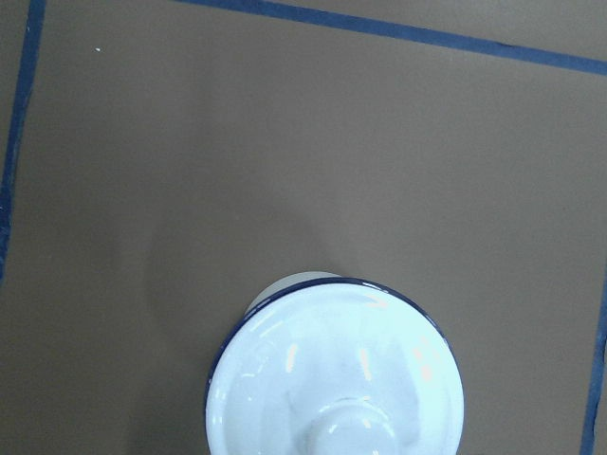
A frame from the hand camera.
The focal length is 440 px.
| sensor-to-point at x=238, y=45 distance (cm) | 28.0 |
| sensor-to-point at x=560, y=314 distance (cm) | 29.7 |
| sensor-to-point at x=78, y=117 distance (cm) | 27.4 |
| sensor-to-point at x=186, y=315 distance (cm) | 27.9 |
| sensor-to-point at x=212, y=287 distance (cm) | 28.0 |
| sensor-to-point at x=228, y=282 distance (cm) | 28.1 |
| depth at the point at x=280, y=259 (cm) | 28.3 |
